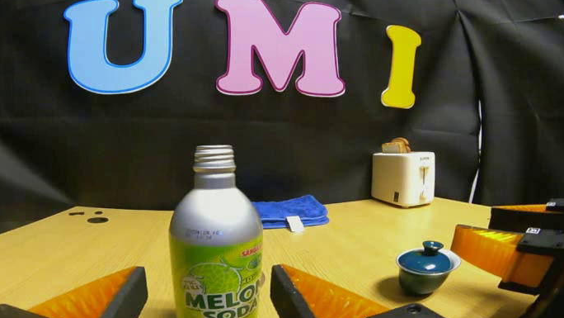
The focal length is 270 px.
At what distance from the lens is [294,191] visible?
74.4 cm

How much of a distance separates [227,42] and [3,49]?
2.143ft

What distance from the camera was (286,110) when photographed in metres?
0.659

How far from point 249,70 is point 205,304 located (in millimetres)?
567

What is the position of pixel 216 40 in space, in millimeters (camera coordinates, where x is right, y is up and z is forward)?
(-140, 317, 550)

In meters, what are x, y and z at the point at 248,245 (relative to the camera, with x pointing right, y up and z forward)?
(-0.016, -0.054, 0.138)

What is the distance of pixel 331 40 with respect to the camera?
0.639 meters

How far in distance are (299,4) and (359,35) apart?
203 mm

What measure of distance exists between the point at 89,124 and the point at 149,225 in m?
0.317

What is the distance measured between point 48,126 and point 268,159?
23.10 inches

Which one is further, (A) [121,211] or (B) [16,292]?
(A) [121,211]

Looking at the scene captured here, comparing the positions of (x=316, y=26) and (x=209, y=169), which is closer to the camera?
(x=209, y=169)

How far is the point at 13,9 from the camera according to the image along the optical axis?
1.068 feet

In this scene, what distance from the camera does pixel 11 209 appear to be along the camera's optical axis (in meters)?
0.418

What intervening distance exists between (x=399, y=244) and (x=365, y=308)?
0.377m

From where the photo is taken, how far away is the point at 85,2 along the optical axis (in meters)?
0.418

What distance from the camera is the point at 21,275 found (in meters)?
0.181

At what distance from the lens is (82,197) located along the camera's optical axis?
54.6 centimetres

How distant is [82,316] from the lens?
0.067 metres

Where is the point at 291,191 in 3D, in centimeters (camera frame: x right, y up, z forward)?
(2.9, -10.2, 74.0)

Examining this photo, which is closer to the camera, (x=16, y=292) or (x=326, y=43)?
(x=16, y=292)
